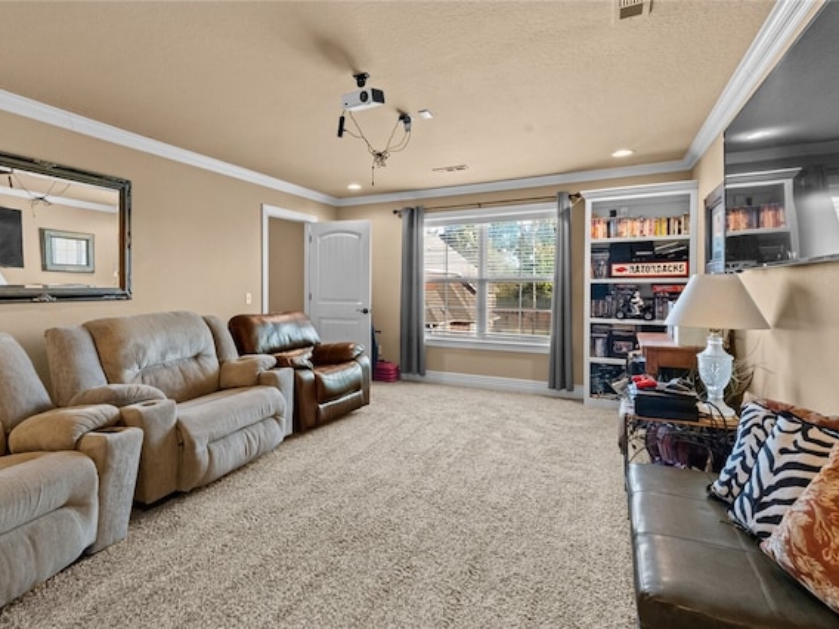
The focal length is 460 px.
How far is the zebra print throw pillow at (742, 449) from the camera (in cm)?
160.3
